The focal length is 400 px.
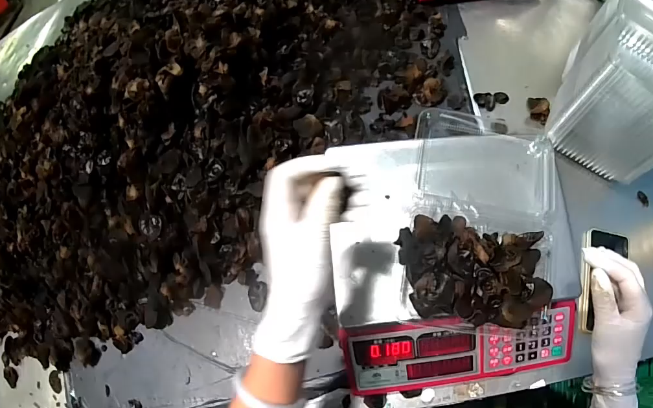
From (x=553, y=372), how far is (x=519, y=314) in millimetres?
198

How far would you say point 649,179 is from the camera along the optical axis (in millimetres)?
545

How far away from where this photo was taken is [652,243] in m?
0.504

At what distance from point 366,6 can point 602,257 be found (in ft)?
1.939

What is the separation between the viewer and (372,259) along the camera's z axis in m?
0.453

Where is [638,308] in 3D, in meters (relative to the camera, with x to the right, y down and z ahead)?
(0.260, 0.082, 0.254)

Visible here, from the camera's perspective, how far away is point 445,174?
1.538ft

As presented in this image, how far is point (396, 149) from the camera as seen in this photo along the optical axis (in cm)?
48.4

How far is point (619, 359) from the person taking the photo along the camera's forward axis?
259 millimetres

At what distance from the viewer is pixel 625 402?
0.256 meters

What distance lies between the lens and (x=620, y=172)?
505 mm

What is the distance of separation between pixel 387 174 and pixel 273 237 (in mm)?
201

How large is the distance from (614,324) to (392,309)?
0.742 ft

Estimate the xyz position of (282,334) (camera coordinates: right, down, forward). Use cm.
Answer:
(-3.8, 10.1, 30.7)

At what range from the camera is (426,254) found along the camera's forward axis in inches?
15.28

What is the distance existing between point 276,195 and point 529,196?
311 mm

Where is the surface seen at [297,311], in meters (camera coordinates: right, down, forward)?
(-0.024, 0.081, 0.302)
